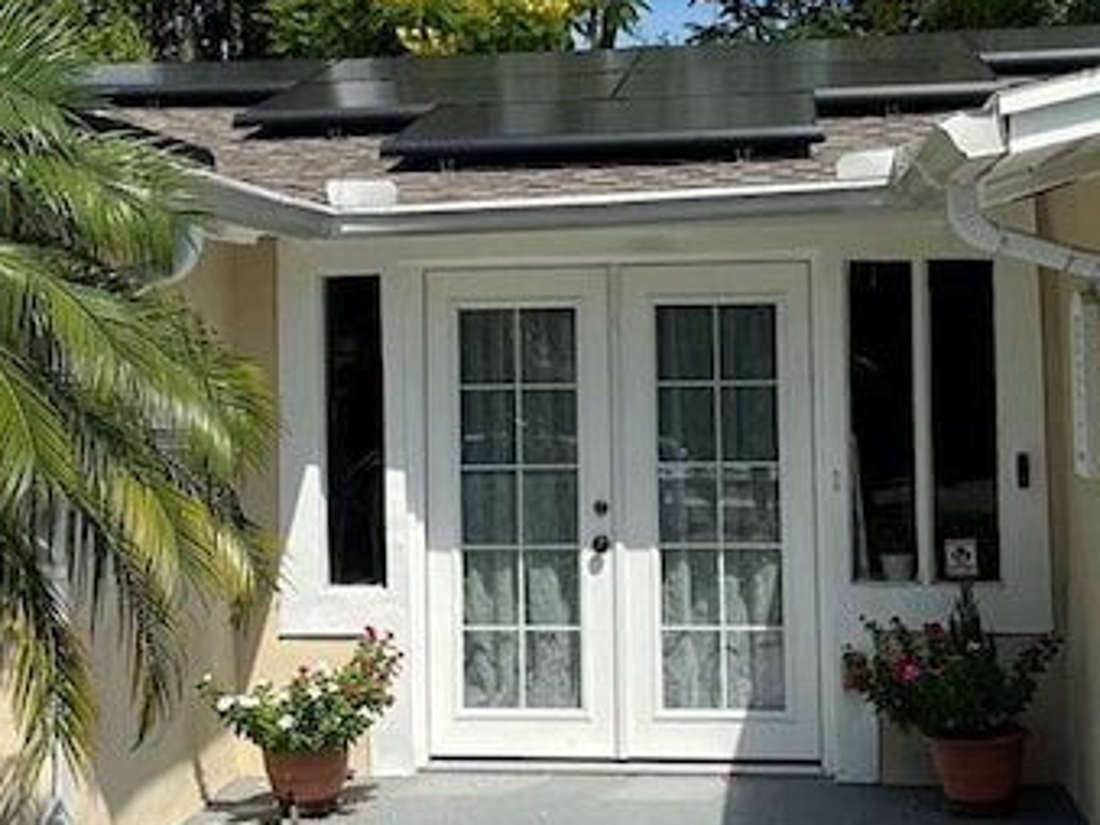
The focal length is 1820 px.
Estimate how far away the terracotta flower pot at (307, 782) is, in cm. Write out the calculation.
Endpoints: (265, 773), (350, 773)
True span ≈ 38.0 cm
Span in pixels = 350 - 265 = 85 px
Distance from the camera = focal length × true span / span in pixels = 1820 × 38.0 / 85 = 813.6 cm
